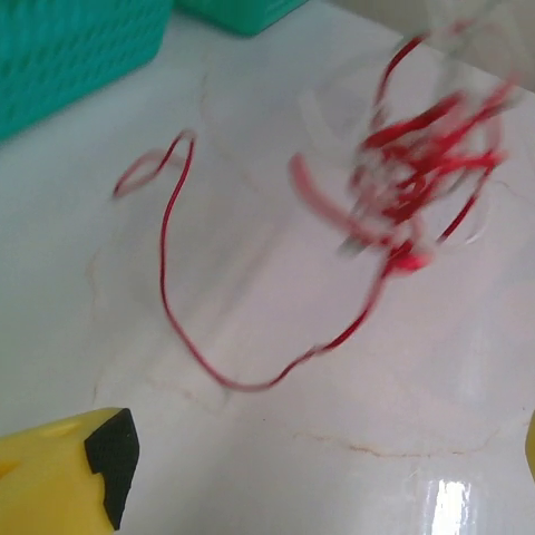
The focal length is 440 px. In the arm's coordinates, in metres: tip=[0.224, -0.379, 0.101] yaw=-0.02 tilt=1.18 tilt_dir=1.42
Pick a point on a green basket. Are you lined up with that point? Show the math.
Green basket: at (39, 55)
Going straight down, the gripper lands at: (261, 516)
Gap right in the image ≈ -0.134 m
Gap up in the image ≈ 0.179 m
Image right, in the arm's axes = (cos(yaw), sin(yaw)) = (cos(-0.02), sin(-0.02)) = (1.000, -0.020)
Image up, in the arm's axes = (-sin(yaw), cos(yaw)) = (0.020, 1.000)
Move = gap right · image right + gap up · image up = -0.134 · (1.000, -0.020) + 0.179 · (0.020, 1.000) = (-0.130, 0.182) m
Goal = tip + move = (0.224, -0.379) + (-0.130, 0.182) = (0.094, -0.197) m
Length of the move = √((-0.130)² + 0.182²) = 0.224 m
Lined up (within 0.02 m)? 0.224 ≥ 0.02, so no
